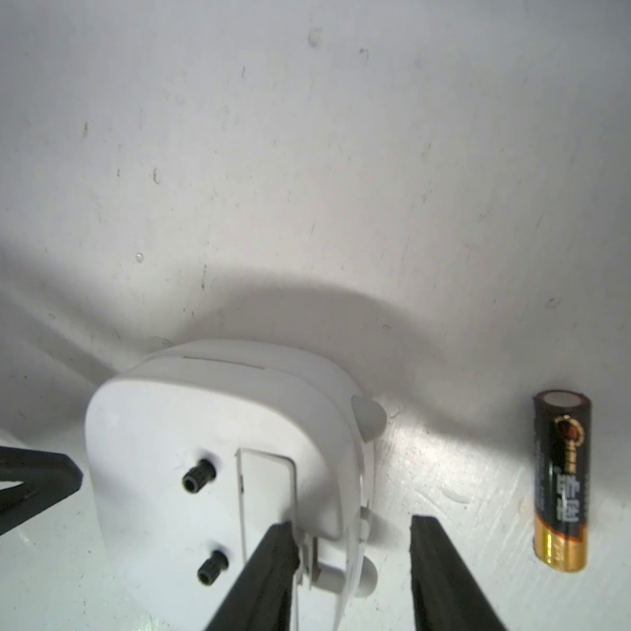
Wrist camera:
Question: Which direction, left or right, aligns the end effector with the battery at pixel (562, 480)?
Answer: right

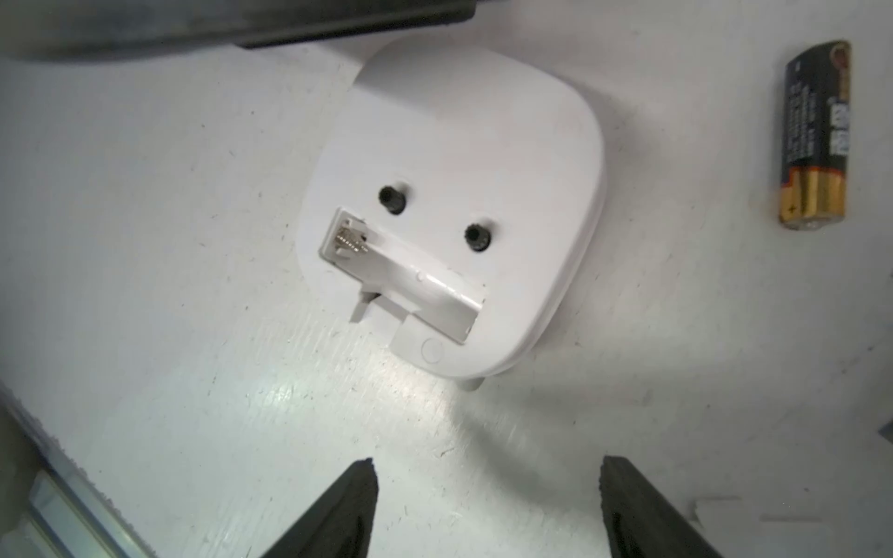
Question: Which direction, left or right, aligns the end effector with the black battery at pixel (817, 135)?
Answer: right

